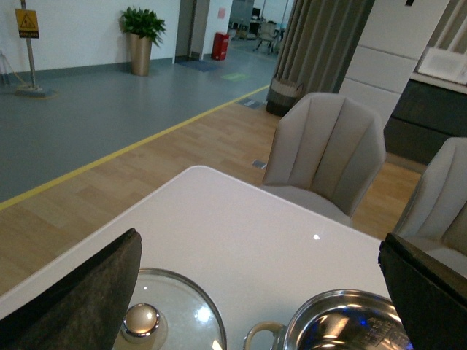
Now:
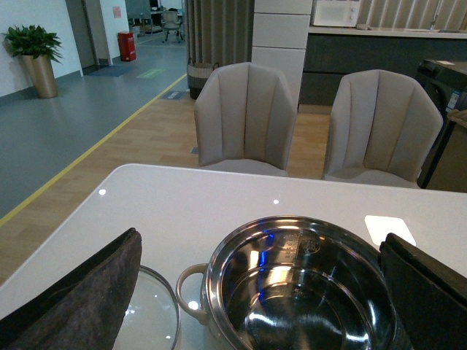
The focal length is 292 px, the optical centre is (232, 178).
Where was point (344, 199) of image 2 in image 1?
hidden
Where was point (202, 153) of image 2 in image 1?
[269, 172]
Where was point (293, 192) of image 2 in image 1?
[368, 252]
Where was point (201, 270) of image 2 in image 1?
[272, 329]
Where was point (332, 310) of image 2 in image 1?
out of view
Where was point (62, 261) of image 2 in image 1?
hidden
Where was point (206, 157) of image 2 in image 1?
[272, 178]
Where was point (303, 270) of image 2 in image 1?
out of view
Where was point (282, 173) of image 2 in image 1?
[346, 220]
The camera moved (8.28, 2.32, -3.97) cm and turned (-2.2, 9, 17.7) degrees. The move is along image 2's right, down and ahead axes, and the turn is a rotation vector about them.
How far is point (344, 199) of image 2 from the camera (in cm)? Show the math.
In image 1: hidden, so can't triangulate
Depth by eye ≈ 74.1 cm
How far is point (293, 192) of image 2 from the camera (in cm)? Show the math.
In image 1: (368, 252)
Lens distortion: small
Without the rotation = (368, 252) rotated by (2.2, -9, -17.7) degrees = (329, 201)
Shift in x = 329 - 293 = 36 px
Pixels from centre = 329 - 232 = 97 px
Depth = (focal length × move right - pixels from centre × move ahead) / shift = (292 × 8.28 - 97 × (-3.97)) / 36 = (2417.76 - (-385.09)) / 36 = 2802.85 / 36 = 77.9 cm
